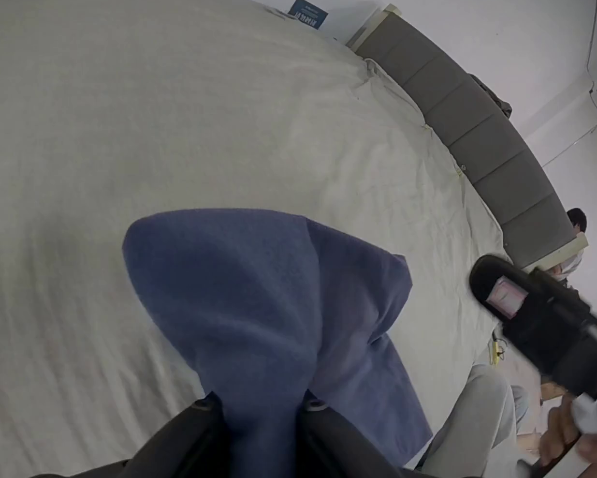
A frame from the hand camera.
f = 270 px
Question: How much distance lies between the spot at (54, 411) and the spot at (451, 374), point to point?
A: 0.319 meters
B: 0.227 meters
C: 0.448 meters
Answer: C: 0.448 meters

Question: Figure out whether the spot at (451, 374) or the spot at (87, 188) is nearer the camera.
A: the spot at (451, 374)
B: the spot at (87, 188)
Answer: B: the spot at (87, 188)

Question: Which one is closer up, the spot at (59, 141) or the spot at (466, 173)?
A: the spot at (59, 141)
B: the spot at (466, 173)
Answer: A: the spot at (59, 141)

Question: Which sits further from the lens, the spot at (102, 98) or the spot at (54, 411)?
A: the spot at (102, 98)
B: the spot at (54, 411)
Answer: A: the spot at (102, 98)

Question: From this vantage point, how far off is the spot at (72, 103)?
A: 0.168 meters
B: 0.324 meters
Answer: A: 0.168 meters

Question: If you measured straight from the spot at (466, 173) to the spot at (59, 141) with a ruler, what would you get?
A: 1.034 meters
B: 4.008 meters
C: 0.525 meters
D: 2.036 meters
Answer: A: 1.034 meters

